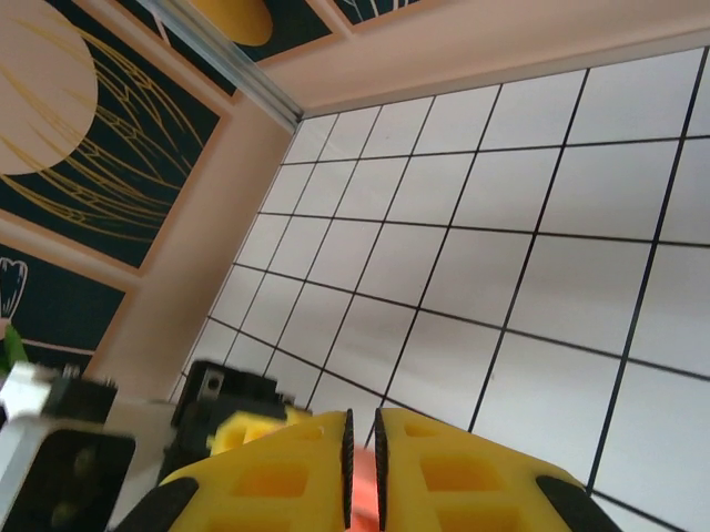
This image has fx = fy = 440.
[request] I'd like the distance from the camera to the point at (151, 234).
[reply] About 73.8 centimeters.
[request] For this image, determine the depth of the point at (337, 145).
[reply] About 70.9 centimeters.
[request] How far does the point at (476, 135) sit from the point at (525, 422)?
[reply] About 33.3 centimeters.
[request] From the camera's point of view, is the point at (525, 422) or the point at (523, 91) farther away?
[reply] The point at (523, 91).
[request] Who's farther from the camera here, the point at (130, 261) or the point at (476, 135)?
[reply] The point at (130, 261).
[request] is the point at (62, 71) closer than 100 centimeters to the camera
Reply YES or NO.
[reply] YES.
